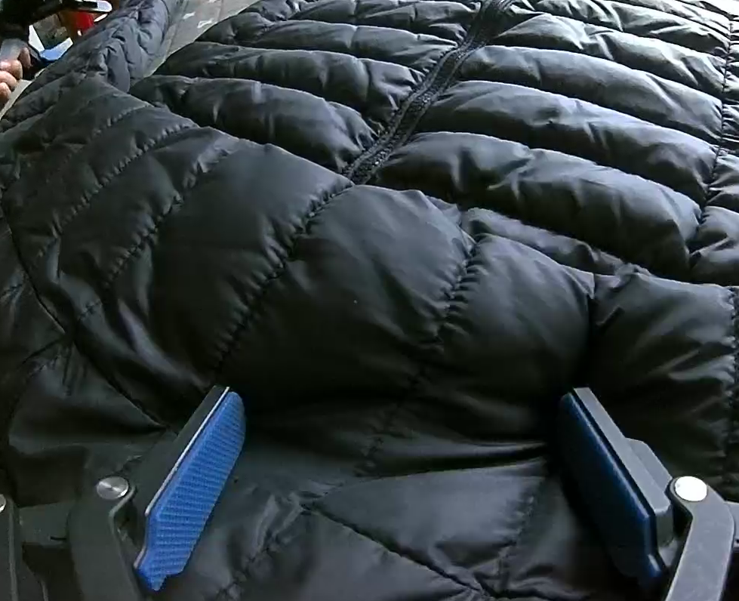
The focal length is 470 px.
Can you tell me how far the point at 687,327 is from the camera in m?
0.10

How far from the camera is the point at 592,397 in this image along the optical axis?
0.10 m

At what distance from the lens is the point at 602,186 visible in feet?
0.45

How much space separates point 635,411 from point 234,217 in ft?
0.41

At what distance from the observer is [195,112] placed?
213mm

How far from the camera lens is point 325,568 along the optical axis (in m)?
0.09

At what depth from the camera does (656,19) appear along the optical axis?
0.19 meters

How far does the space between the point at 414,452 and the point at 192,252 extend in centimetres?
8.5

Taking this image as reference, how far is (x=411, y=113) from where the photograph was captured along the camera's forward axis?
0.639 feet

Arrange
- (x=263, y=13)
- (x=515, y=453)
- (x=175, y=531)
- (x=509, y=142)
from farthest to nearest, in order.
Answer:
1. (x=263, y=13)
2. (x=509, y=142)
3. (x=515, y=453)
4. (x=175, y=531)

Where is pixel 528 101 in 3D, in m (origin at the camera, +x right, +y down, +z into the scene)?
(0.065, -0.081, 0.171)

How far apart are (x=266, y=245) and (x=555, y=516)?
0.10m

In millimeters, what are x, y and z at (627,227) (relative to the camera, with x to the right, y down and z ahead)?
(80, -22, 128)

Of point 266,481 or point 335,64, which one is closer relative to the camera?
point 266,481

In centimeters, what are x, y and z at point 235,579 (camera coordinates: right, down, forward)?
(-3.1, 6.5, 9.0)

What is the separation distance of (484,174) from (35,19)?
0.60 m

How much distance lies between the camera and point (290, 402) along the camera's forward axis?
12.3cm

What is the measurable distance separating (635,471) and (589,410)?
0.075ft

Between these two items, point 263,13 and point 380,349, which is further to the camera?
point 263,13

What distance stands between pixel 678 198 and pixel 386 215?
0.10 m

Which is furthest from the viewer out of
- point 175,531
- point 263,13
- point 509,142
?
point 263,13

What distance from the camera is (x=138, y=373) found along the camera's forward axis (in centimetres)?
12.5

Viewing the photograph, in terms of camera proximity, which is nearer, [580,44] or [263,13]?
[580,44]
